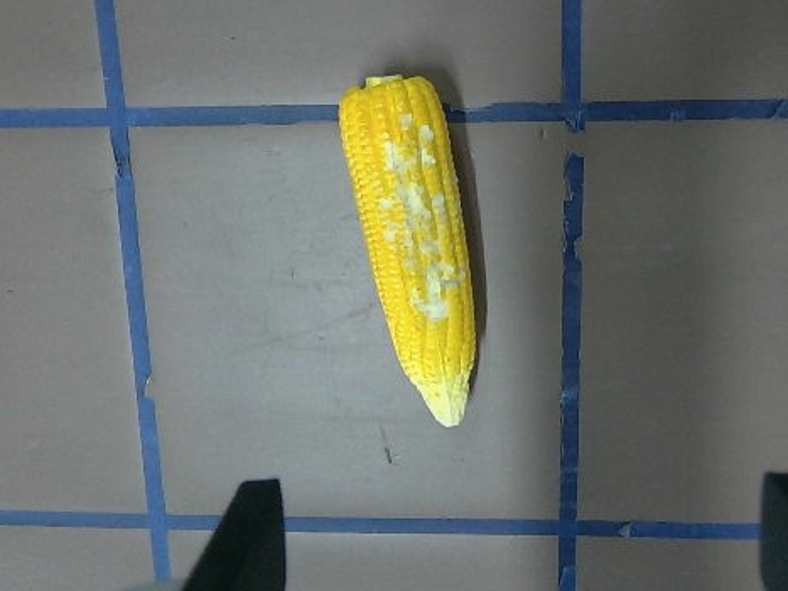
- the corn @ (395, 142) depth along approach from fingertips: 20.9 cm
- hand-cam up/down offset from the tool axis to the corn: up by 6.7 cm
- the corn lateral offset relative to the gripper: left by 4.1 cm
